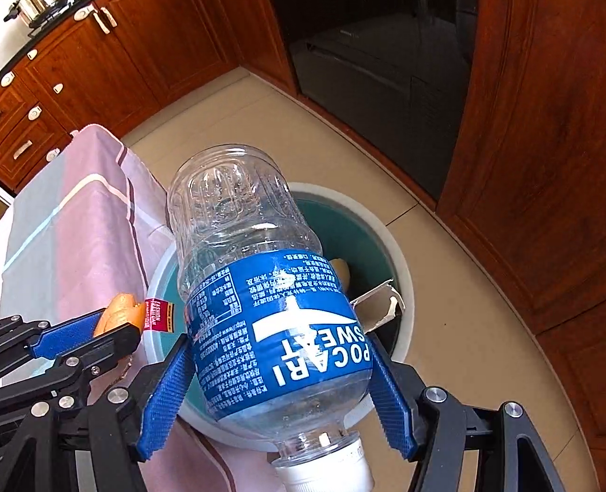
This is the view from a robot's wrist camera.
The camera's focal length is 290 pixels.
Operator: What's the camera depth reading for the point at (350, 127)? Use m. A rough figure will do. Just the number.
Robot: 0.76
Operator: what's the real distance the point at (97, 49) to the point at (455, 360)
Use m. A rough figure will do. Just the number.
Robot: 1.52
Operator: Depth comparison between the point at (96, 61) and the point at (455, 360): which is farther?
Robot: point at (96, 61)
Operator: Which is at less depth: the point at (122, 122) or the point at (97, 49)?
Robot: point at (97, 49)
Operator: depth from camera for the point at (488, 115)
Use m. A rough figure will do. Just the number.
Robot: 0.33
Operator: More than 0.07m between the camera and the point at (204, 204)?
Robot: yes
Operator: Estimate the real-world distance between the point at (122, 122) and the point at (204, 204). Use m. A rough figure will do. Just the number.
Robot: 1.29
